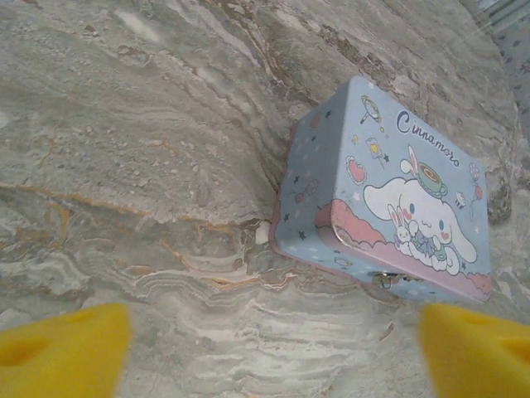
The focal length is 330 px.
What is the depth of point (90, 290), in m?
0.181
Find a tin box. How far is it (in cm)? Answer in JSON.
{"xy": [382, 199], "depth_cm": 21.6}
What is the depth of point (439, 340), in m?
0.083
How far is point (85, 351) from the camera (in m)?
0.074
